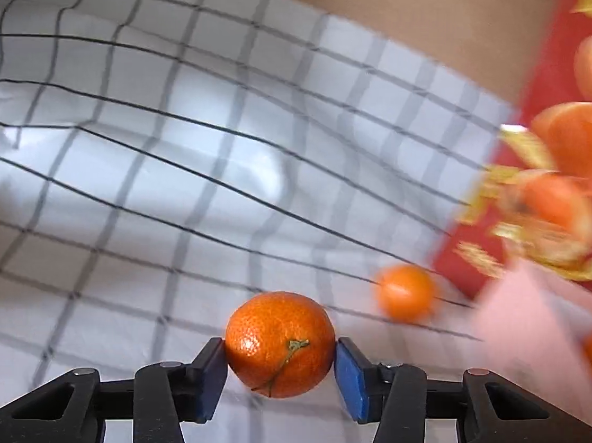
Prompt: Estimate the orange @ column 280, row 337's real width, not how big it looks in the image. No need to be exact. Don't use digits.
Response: Four centimetres.

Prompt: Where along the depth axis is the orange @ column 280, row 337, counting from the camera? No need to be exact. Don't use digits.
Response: Thirteen centimetres.

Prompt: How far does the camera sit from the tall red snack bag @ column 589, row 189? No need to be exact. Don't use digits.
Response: Twenty-three centimetres.

